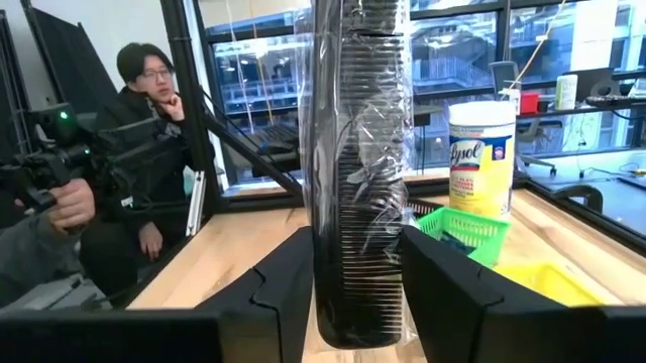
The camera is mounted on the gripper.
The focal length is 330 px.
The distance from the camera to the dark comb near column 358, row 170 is 100 millimetres.
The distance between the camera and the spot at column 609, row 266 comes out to 450 millimetres.
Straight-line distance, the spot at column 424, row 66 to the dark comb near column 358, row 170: 3664 millimetres.
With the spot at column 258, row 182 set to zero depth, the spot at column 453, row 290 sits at -817 millimetres.
